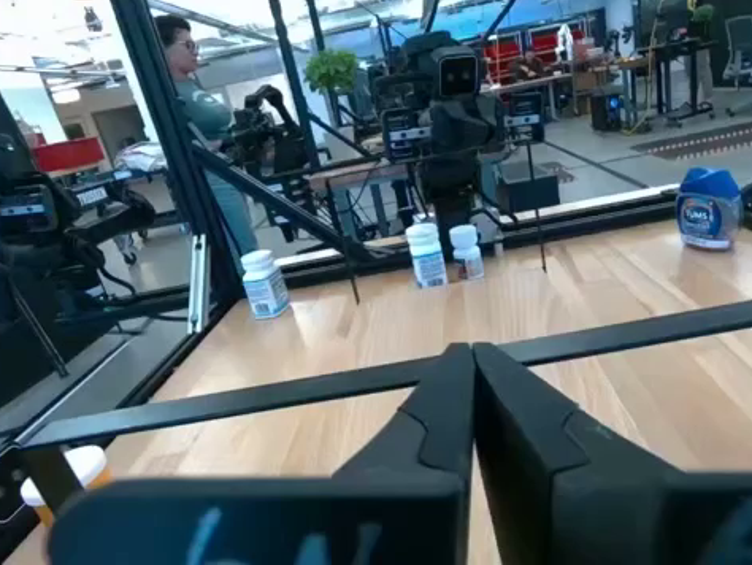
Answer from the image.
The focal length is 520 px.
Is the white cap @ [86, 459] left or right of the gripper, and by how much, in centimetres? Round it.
24 centimetres to the left
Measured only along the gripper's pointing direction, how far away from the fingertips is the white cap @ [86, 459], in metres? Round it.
0.18 metres
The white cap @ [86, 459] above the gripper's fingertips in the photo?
no
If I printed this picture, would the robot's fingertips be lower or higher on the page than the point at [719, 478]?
higher
